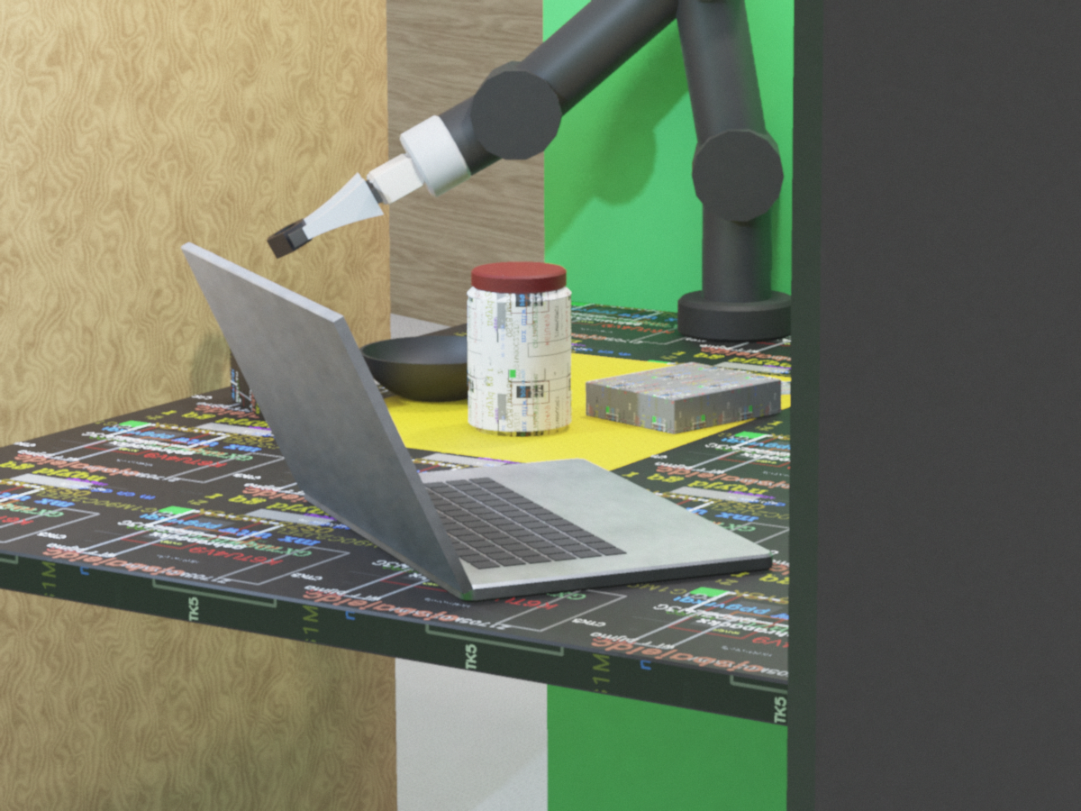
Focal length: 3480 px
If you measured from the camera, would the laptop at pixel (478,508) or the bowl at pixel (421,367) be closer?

The laptop.

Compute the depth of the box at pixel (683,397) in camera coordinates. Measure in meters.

Approximately 2.88 m.

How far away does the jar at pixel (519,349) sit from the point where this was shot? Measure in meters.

Approximately 2.85 m.

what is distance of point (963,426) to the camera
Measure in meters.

Approximately 2.27 m.

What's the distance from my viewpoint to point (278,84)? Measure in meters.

Approximately 3.46 m.

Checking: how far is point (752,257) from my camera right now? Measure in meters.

Approximately 3.29 m.

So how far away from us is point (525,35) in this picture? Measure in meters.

Approximately 6.75 m.

